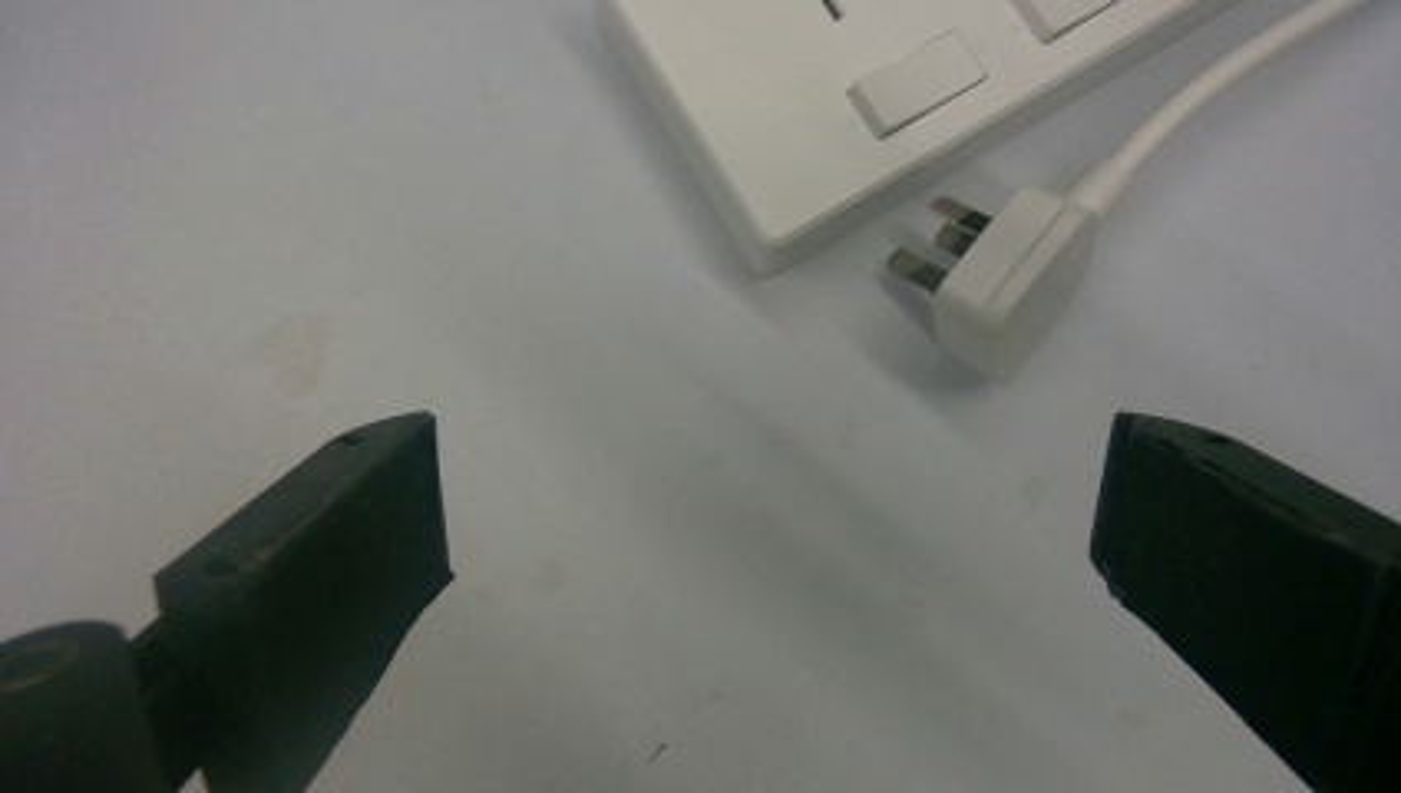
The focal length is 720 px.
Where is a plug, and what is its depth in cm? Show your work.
Location: (1006, 272)
Opposite edges: (936, 334), (1049, 196)
Size in the image = √((1049 − 936)² + (334 − 196)²) = 178 px
Actual size ≈ 3.6 cm
Depth = focal length × actual size / size in the image = 720 × 3.6 / 178 = 14.6 cm
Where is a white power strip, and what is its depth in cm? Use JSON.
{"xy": [831, 97], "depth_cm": 16.0}
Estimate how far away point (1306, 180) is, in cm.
18.1
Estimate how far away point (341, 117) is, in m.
0.191
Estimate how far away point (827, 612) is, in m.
0.174
